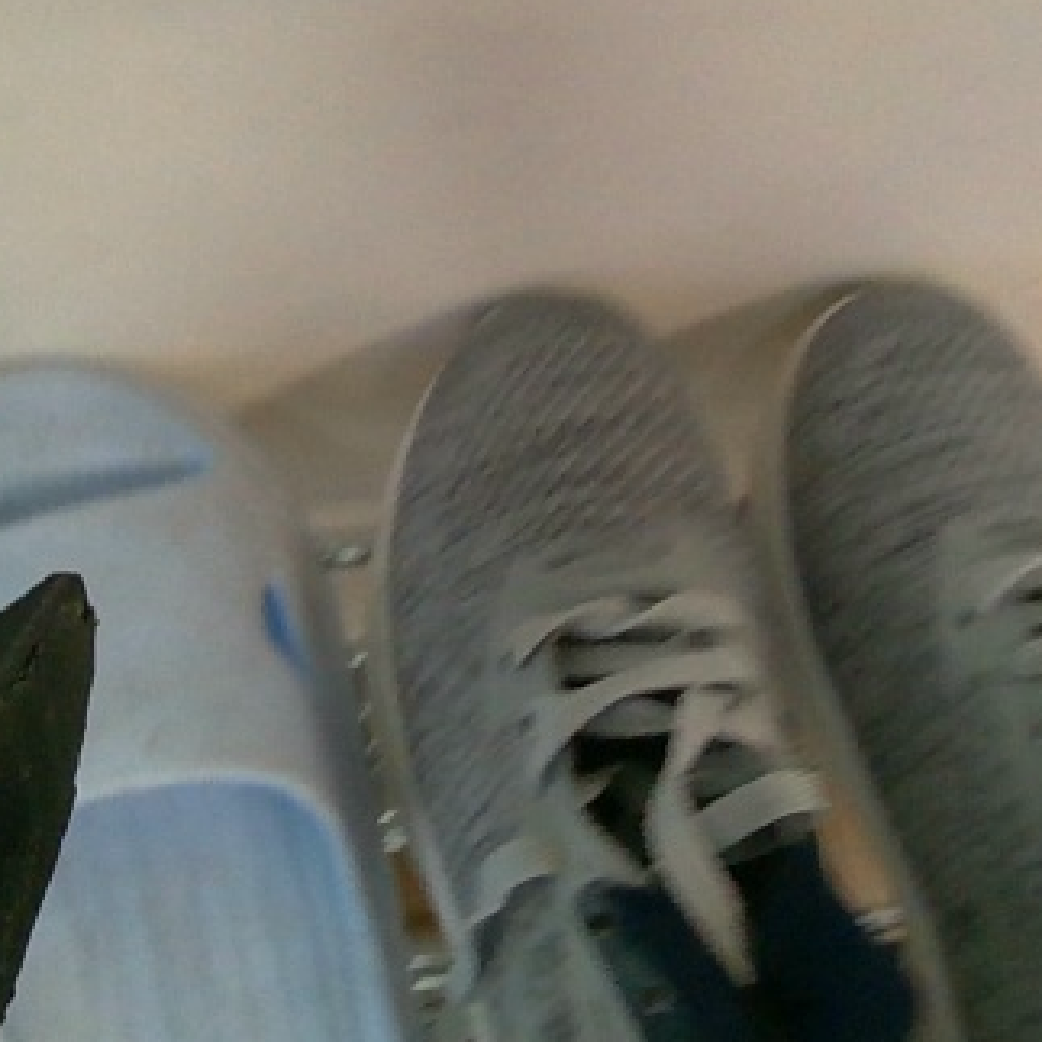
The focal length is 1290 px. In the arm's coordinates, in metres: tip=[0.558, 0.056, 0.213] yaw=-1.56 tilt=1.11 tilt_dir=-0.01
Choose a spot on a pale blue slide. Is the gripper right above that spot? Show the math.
Pale blue slide: at (217, 933)
Going straight down, the gripper lands at: (508, 945)
Offset right in the image ~ -0.060 m
Offset up in the image ~ 0.006 m
Image right, in the arm's axes = (cos(yaw), sin(yaw)) = (cos(-1.56), sin(-1.56)) = (0.011, -1.000)
Image up, in the arm's axes = (-sin(yaw), cos(yaw)) = (1.000, 0.011)
Move = offset right * image right + offset up * image up = -0.060 * (0.011, -1.000) + 0.006 * (1.000, 0.011) = (0.005, 0.060) m
Goal = tip + move = (0.558, 0.056) + (0.005, 0.060) = (0.563, 0.116) m
Distance to move = sqrt(0.005**2 + 0.060**2) = 0.060 m
Lined up (within 0.02 m)? 0.060 >= 0.02, so no
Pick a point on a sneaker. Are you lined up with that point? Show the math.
Sneaker: at (582, 740)
Going straight down, the gripper lands at: (508, 945)
Offset right in the image ~ 0.012 m
Offset up in the image ~ 0.032 m
Image right, in the arm's axes = (cos(yaw), sin(yaw)) = (cos(-1.56), sin(-1.56)) = (0.011, -1.000)
Image up, in the arm's axes = (-sin(yaw), cos(yaw)) = (1.000, 0.011)
Move = offset right * image right + offset up * image up = 0.012 * (0.011, -1.000) + 0.032 * (1.000, 0.011) = (0.032, -0.012) m
Goal = tip + move = (0.558, 0.056) + (0.032, -0.012) = (0.590, 0.044) m
Distance to move = sqrt(0.032**2 + (-0.012)**2) = 0.034 m
Lined up (within 0.02 m)? 0.034 >= 0.02, so no
